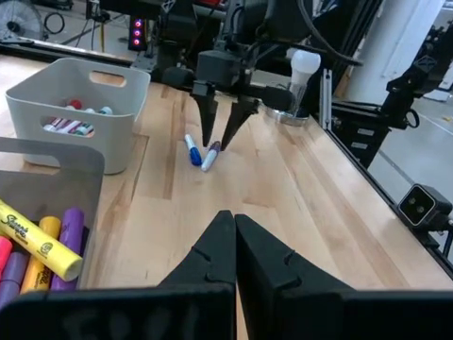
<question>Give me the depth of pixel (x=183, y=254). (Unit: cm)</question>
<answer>30.7 cm</answer>
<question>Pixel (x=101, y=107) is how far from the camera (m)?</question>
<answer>0.530 m</answer>
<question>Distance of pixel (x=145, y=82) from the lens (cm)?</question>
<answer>50.9 cm</answer>
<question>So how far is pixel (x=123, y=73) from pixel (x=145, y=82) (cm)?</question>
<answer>4.7 cm</answer>
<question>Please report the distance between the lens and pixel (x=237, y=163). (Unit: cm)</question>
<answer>50.7 cm</answer>
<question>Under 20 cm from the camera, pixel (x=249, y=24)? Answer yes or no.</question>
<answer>no</answer>
